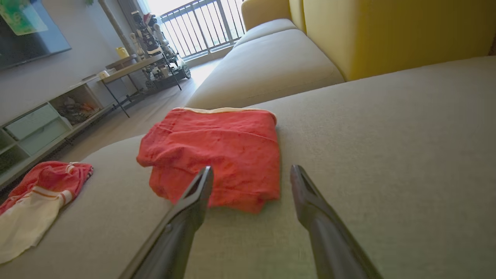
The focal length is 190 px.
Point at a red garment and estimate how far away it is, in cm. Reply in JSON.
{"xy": [226, 140], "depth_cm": 21.3}
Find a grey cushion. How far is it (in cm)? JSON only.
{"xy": [276, 67], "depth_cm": 67.3}
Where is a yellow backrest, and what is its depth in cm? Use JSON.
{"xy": [381, 37], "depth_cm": 44.6}
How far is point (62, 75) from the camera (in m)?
2.217
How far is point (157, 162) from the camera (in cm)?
21.1
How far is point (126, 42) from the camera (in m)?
3.031
